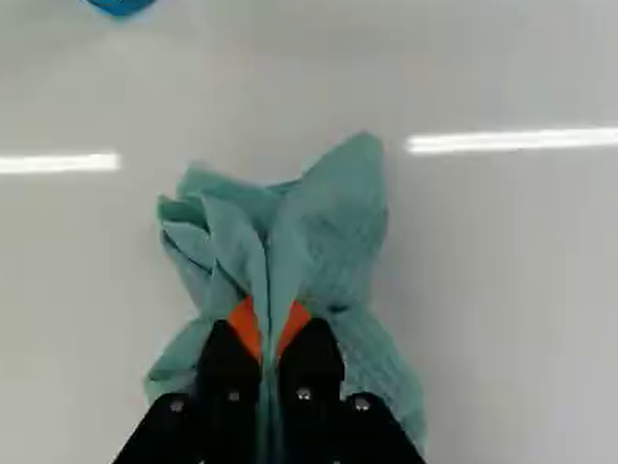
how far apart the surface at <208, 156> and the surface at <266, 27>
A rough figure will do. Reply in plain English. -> It comes to 12 cm.
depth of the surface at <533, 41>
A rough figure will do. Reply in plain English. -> 32 cm or so.
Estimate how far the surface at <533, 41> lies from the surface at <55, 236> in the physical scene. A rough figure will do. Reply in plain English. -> My estimate is 41 cm.
